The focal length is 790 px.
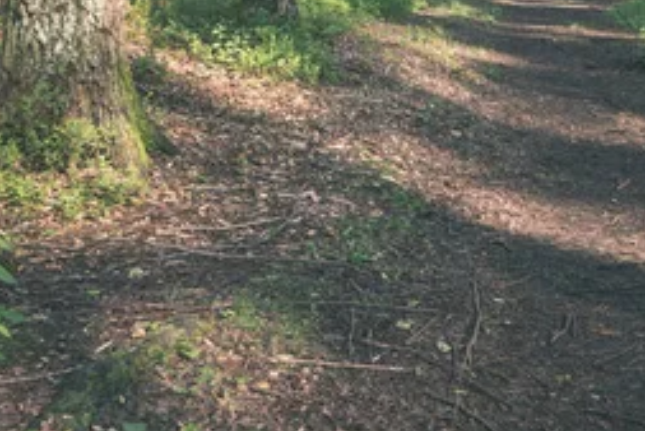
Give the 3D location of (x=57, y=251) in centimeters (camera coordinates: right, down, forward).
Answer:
(-155, 19, 480)

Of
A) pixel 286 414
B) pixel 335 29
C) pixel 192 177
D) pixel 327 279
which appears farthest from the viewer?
pixel 335 29

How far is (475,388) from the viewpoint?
3928mm

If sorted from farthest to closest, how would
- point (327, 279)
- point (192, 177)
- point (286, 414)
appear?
1. point (192, 177)
2. point (327, 279)
3. point (286, 414)

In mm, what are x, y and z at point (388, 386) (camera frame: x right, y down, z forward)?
(322, 797, 3919)

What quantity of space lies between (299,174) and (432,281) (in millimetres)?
1751

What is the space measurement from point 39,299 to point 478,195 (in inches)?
141

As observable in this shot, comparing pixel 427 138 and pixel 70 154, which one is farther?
pixel 427 138

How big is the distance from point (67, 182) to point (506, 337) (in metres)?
2.97

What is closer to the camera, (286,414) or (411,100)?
(286,414)

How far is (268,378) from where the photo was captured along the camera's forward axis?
3864 mm

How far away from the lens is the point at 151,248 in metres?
4.98

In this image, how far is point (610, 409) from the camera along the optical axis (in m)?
3.75

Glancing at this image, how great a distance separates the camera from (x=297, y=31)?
9.69 meters

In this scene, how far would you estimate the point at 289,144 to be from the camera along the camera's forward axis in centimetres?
689

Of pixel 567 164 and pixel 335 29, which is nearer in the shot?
pixel 567 164

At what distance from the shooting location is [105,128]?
5533 mm

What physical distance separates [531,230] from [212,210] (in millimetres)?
2345

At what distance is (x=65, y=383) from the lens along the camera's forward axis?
3.66m

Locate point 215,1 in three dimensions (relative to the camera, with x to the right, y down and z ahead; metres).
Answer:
(-1.42, -2.84, 10.32)

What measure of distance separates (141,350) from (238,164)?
270 cm

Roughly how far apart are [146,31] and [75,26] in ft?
13.0

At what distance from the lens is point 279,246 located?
5.17 metres
